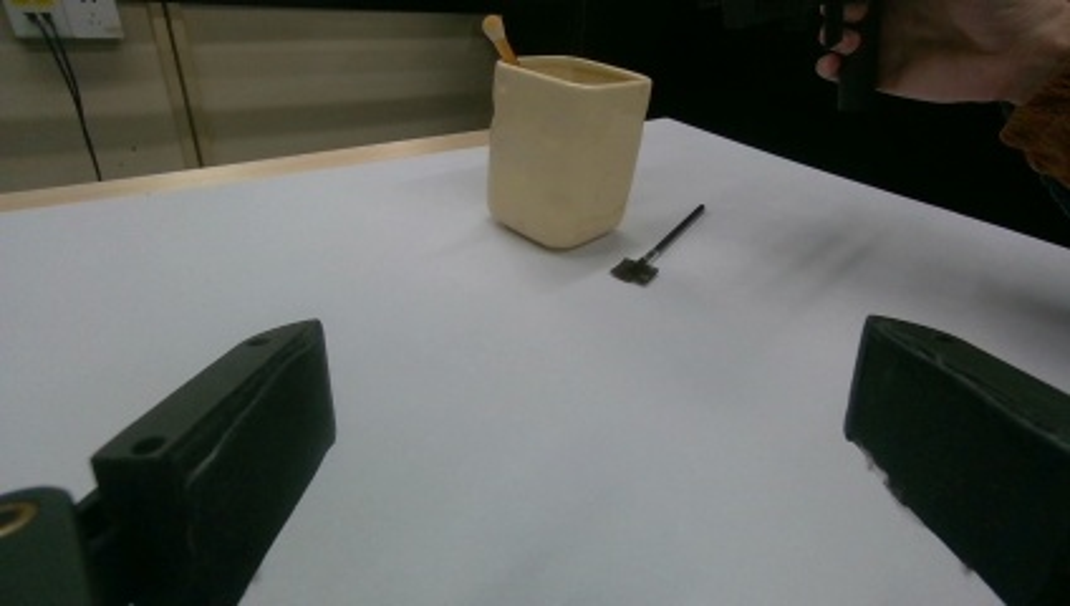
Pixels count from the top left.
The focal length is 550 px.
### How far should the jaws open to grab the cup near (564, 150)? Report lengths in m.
0.096 m

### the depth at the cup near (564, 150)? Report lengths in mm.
332 mm

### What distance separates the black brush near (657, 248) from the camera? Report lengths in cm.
39.3 cm

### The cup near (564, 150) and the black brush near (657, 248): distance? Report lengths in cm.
10.7 cm

